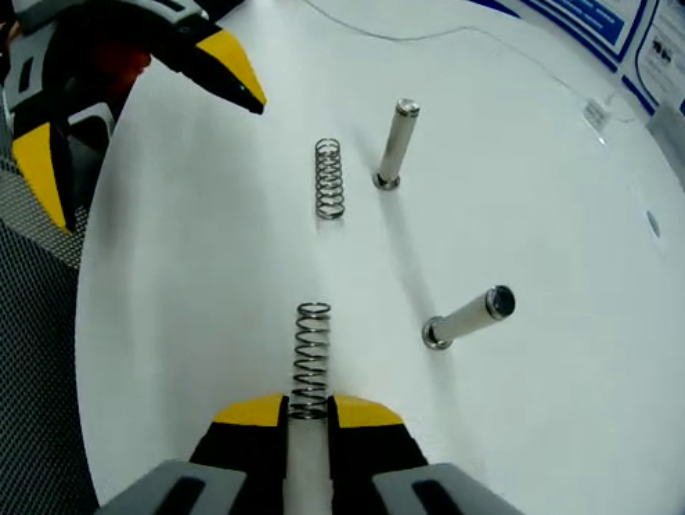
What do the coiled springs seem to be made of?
Shiny metal
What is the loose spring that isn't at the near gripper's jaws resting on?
It is resting on the white table.
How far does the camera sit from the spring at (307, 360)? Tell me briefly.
The depth is 0.125 meters.
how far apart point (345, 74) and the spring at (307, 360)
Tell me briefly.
~0.233 meters
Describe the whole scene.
A gripper with black and yellow jaws holds a pale rod with a coiled spring at its end, above a white round-edged table. Another spring and two pale rods with round bases stand on the table. A second black and yellow gripper is open at the upper left, and a thin cable runs across the far side of the table.
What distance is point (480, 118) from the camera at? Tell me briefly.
The camera is 0.216 meters from point (480, 118).
